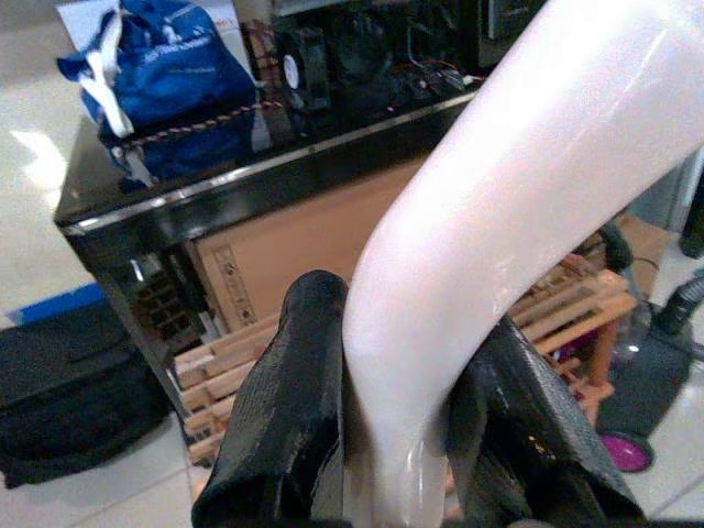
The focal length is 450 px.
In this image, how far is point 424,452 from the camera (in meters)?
0.071

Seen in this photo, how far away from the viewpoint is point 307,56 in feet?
2.142

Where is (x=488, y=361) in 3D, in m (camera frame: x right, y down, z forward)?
(0.020, 0.015, 0.066)

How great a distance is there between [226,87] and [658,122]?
90.4 centimetres

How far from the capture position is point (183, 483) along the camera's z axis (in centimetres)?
96.3

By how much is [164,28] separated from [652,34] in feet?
3.002

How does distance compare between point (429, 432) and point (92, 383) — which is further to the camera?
point (92, 383)

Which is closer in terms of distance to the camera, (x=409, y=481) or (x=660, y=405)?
(x=409, y=481)

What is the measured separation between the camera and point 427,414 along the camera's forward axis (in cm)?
7.0

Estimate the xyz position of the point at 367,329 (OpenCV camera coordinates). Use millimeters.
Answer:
(2, 10, 64)

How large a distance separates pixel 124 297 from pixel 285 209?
0.815 ft

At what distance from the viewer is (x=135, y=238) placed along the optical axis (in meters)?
0.557

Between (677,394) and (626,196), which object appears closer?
(626,196)

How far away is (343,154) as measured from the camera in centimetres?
62.1

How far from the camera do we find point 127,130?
775 millimetres

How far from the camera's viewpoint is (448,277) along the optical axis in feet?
0.195

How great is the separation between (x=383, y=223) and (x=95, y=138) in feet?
3.089
